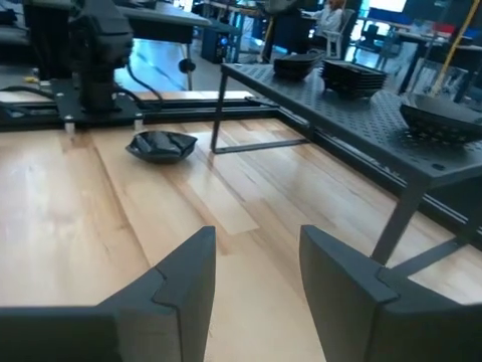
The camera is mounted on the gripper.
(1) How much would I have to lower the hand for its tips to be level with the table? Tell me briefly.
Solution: The fingertips are 6.4 inches off the table.
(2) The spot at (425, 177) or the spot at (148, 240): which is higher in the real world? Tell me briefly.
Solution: The one that's higher is the spot at (425, 177).
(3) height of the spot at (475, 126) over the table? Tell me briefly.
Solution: Measured up from the table, the spot at (475, 126) is at 6.3 inches.
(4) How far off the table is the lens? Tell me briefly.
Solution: The lens's height over the table is 9.1 inches.
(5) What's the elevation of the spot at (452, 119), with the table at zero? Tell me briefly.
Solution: Measured up from the table, the spot at (452, 119) is at 6.4 inches.
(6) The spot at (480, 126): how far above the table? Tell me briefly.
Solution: Relative to the table, the height of the spot at (480, 126) is 6.4 inches.
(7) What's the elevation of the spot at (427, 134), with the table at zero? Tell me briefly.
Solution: Relative to the table, the height of the spot at (427, 134) is 5.7 inches.
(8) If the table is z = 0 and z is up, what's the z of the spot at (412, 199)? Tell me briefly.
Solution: The spot at (412, 199) is 4.4 inches above the table.
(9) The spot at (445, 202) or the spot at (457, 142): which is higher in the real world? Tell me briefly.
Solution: Of the spot at (445, 202) and the spot at (457, 142), the spot at (457, 142) is higher.
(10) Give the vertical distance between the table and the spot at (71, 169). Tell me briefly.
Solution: Relative to the table, the height of the spot at (71, 169) is 0.0 inches.
